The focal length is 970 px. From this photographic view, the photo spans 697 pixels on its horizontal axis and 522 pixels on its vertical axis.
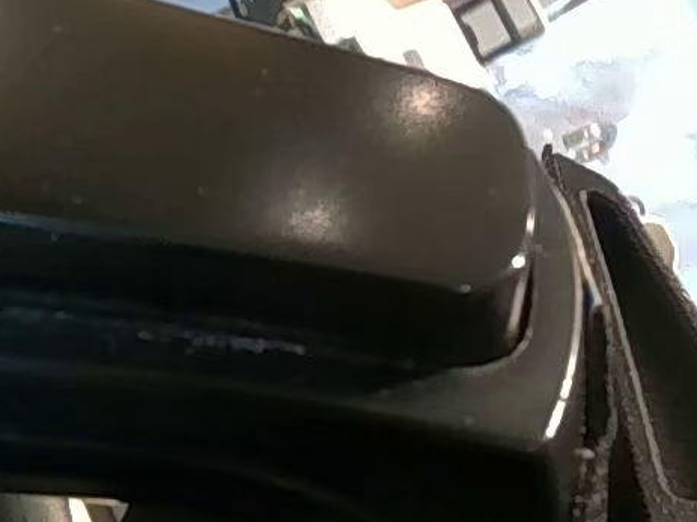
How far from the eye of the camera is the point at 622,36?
1700 mm

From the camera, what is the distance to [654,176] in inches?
67.23

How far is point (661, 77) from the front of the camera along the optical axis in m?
1.692

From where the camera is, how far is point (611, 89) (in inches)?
67.44

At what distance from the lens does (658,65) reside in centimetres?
169.2
